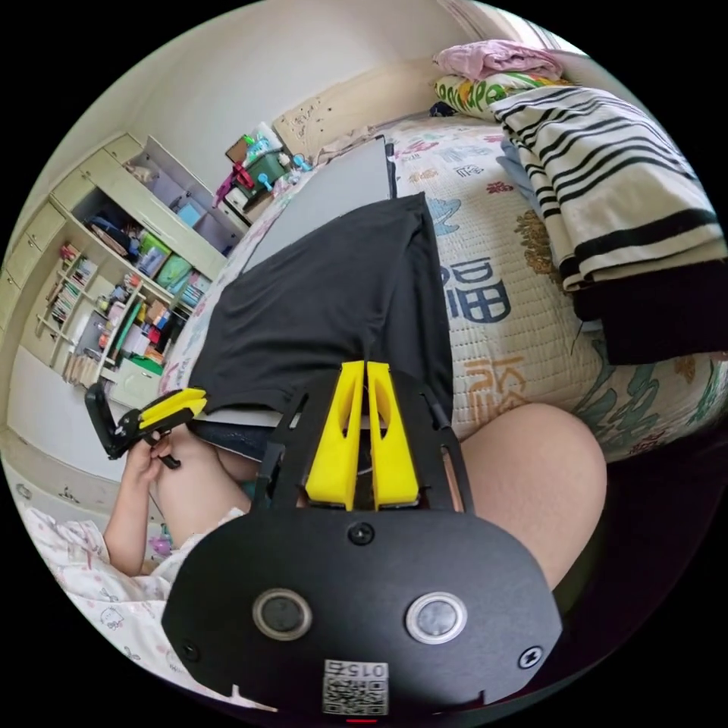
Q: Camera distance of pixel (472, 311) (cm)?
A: 30.0
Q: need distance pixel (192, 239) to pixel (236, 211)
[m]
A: 1.145
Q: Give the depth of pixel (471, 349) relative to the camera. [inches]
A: 11.2
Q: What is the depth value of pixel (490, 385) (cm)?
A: 26.5
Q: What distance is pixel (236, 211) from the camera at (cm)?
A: 256.9
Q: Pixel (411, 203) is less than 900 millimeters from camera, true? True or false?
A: True.
